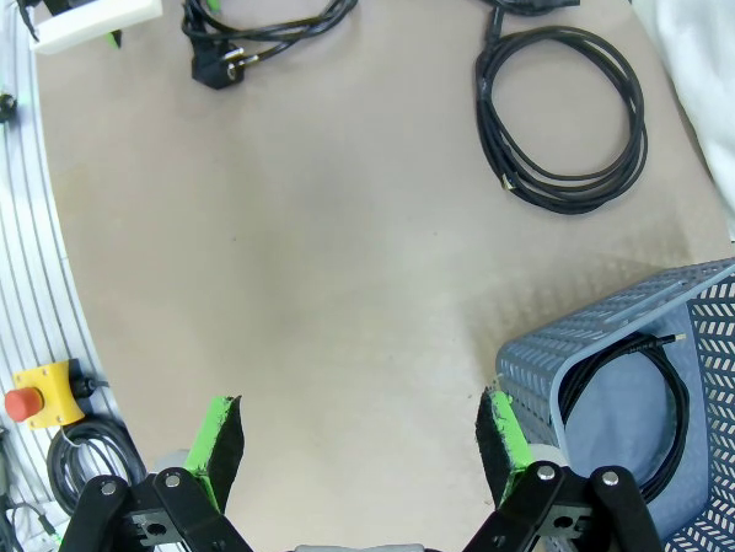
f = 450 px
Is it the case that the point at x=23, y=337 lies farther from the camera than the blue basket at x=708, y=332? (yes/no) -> yes
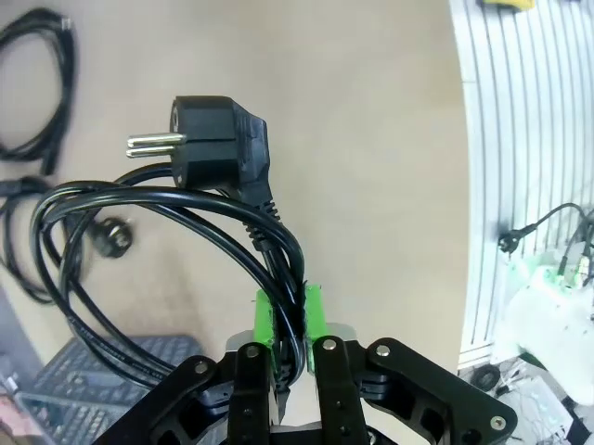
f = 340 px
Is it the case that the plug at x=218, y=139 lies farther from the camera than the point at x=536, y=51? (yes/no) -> no
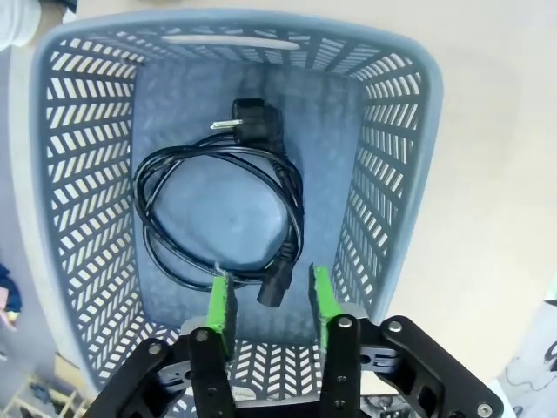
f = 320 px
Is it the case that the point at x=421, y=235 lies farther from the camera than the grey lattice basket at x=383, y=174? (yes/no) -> yes
